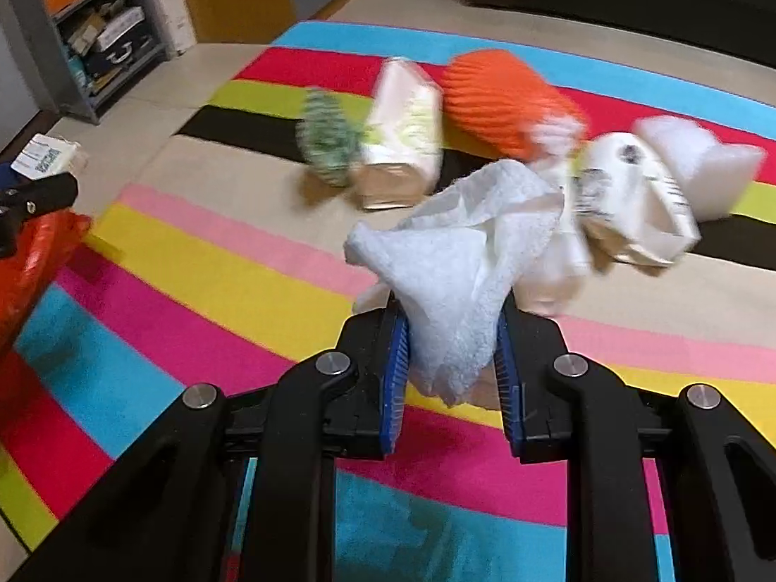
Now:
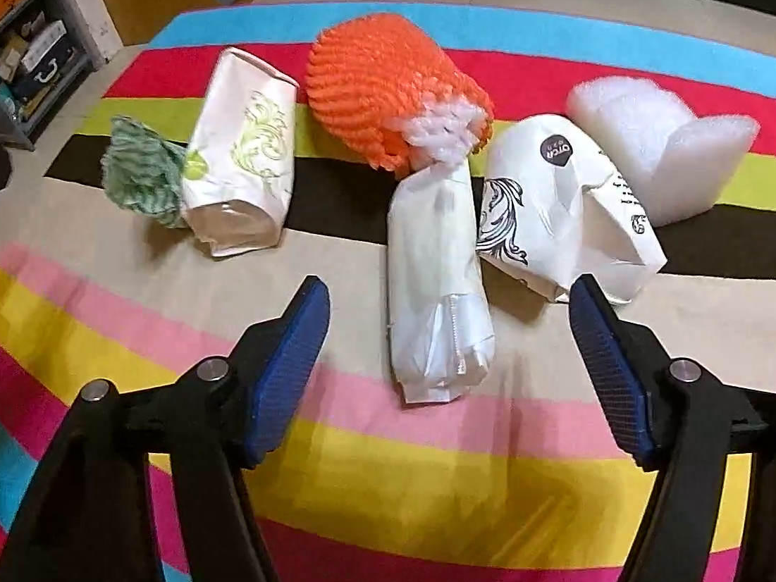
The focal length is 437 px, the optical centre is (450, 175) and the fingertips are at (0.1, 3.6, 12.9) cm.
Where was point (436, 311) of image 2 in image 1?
[549, 245]
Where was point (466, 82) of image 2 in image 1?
[570, 106]
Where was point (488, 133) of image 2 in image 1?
[582, 141]
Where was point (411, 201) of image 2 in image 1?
[534, 178]
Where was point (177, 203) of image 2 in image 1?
[347, 162]
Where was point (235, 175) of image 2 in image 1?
[401, 146]
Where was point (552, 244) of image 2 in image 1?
[625, 211]
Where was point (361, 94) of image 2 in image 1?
[502, 103]
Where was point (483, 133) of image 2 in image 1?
[580, 140]
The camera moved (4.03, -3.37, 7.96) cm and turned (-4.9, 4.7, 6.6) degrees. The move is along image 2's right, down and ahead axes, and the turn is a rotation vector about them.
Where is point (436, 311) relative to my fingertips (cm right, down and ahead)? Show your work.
In image 1: (549, 245)
Lens distortion: small
With the camera's turn undone = (549, 245) rotated by (4.9, -4.7, -6.6) degrees = (516, 197)
Parallax in y = 197 − 311 = -114 px
Pixels from centre = 197 − 175 = 22 px
Depth = (focal length × move down − pixels from centre × move ahead) / parallax = (437 × (-3.37) − 22 × 7.96) / (-114) = (-1472.69 − 175.12) / (-114) = -1647.81 / (-114) = 14.5 cm
Right of the camera = (x − centre x) × depth / focal length = (436 − 450) × 14.5 / 437 = -0.5 cm
Down from the camera = (y − centre y) × depth / focal length = (311 − 175) × 14.5 / 437 = 4.5 cm
From the fingertips = (right, down, depth) − fingertips = (-0.5, 4.5, 14.5) − (0.1, 3.6, 12.9) = (-0.6, 0.9, 1.6) cm
Between the fingers? maybe
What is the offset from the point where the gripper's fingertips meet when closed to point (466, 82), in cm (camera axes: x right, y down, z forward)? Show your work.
In image 1: (570, 106)
Lens distortion: too large to triangulate
Depth ≈ 18.2 cm
Right of the camera = (x − centre x) × depth / focal length = (466 − 450) × 18.2 / 437 = 0.7 cm
Down from the camera = (y − centre y) × depth / focal length = (82 − 175) × 18.2 / 437 = -3.9 cm
From the fingertips = (right, down, depth) − fingertips = (0.7, -3.9, 18.2) − (0.1, 3.6, 12.9) = (0.6, -7.5, 5.3) cm
Between the fingers? no
